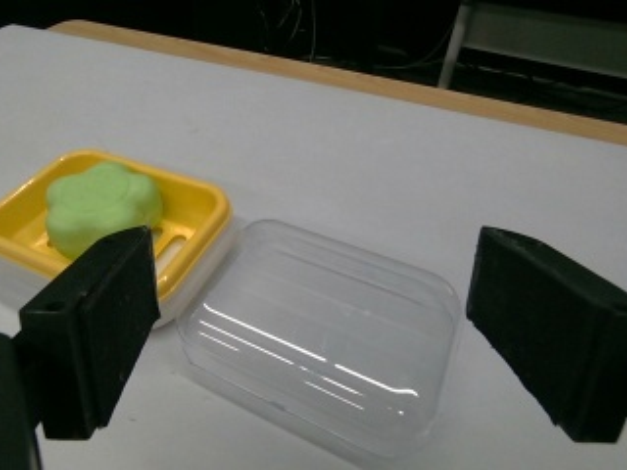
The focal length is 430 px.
Quick one: pixel x=528, y=269 or pixel x=469, y=341, which is farther out from the camera? pixel x=469, y=341
depth of pixel x=51, y=169
No need to be exact. around 258 millimeters
Figure out whether pixel x=308, y=49 or pixel x=108, y=104 is nearer the camera. pixel x=108, y=104
